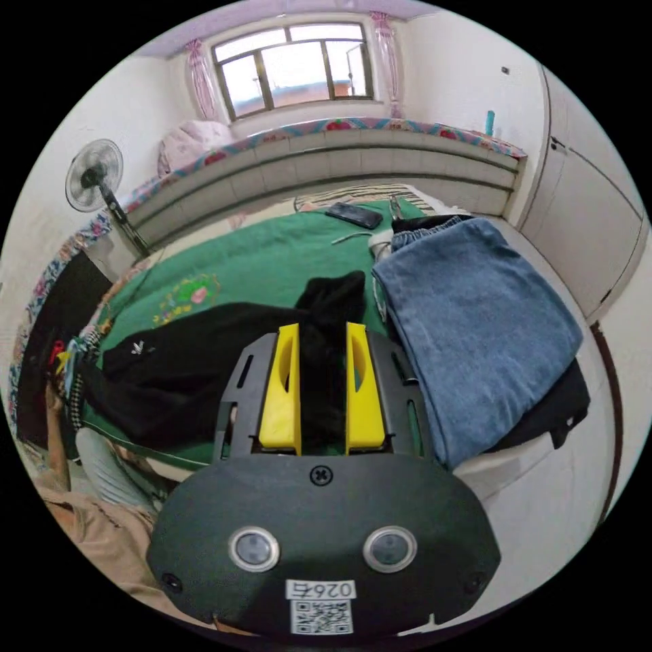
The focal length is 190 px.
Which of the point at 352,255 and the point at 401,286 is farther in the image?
the point at 352,255

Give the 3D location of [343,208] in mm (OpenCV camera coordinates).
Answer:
(61, -441, 607)

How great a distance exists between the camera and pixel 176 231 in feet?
3.91

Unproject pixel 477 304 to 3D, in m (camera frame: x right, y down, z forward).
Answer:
(0.261, -0.045, 0.270)

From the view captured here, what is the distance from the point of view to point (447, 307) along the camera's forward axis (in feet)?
0.95

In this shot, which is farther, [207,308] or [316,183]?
[316,183]

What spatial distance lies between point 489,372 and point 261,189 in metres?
1.59

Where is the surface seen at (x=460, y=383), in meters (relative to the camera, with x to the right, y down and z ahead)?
(0.190, 0.074, 0.226)

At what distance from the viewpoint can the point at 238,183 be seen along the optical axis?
41.09 inches

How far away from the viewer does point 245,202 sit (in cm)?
117.9

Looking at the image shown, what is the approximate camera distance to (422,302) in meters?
0.30

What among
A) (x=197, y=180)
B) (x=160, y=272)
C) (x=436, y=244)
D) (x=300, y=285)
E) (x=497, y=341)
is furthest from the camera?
(x=197, y=180)

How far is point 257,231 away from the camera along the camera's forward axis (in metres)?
0.62

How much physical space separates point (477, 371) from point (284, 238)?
618 mm

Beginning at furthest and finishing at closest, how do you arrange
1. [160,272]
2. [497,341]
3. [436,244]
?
[160,272] → [436,244] → [497,341]

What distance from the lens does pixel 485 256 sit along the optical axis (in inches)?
11.24

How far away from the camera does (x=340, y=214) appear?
1.930 ft

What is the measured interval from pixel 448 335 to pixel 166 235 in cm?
200.6

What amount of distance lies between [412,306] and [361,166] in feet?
4.47

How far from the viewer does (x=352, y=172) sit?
3.615 ft

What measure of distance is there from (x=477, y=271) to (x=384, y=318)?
0.691 ft

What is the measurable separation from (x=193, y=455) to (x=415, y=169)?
193.3 centimetres
